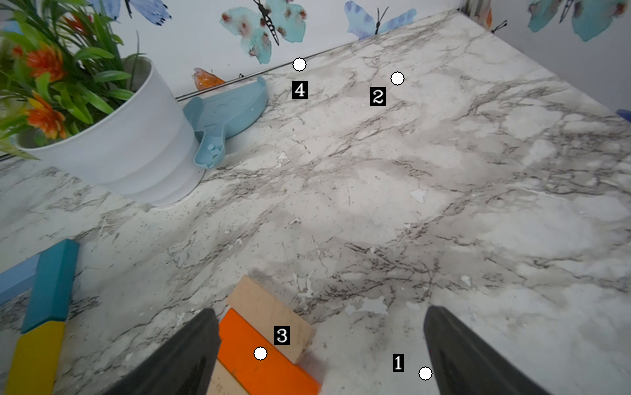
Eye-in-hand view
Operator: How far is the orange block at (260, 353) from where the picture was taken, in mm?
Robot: ~164 millimetres
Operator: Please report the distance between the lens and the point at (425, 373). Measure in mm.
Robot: ~150 millimetres
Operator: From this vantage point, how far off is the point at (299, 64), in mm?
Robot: ~400 millimetres
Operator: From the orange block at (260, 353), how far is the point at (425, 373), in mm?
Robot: ~117 millimetres
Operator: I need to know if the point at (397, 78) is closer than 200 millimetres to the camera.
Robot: no
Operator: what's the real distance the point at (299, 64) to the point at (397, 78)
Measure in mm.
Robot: ~180 millimetres
